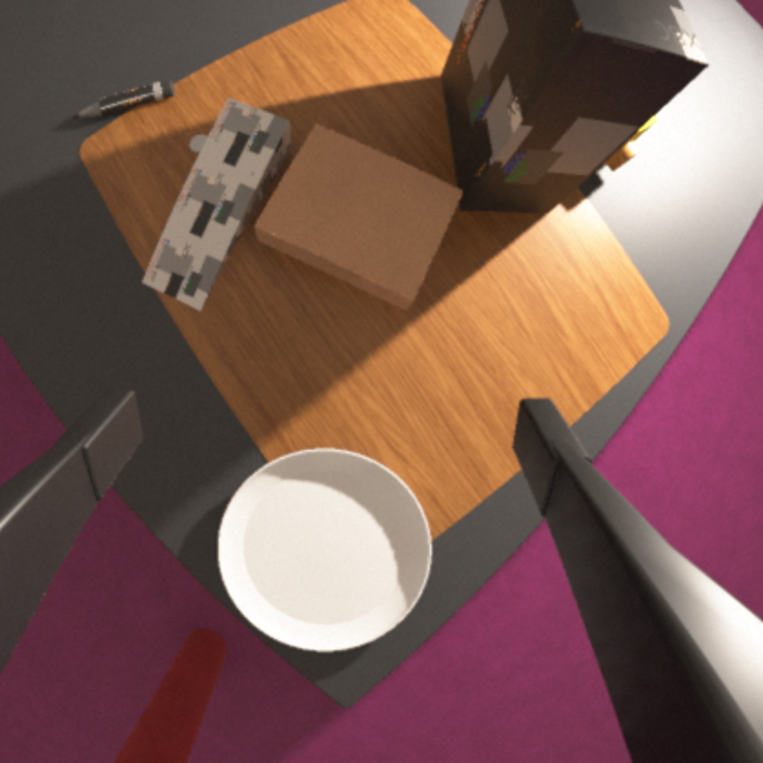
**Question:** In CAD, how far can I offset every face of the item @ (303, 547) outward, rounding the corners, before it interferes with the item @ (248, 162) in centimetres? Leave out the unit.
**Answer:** 13.7

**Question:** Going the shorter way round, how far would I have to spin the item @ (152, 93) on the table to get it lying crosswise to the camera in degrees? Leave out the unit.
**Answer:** 15

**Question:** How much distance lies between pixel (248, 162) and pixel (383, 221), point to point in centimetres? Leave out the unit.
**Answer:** 12.2

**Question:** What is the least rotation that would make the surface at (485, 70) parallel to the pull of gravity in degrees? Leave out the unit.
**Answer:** 0

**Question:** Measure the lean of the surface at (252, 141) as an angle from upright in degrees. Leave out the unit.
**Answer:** 74

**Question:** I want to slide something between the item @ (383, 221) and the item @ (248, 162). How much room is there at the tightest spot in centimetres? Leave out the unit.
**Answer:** 1.6

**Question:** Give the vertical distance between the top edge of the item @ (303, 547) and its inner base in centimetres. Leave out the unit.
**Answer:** 1.4

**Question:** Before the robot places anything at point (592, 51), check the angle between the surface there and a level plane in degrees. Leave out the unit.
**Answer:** 90

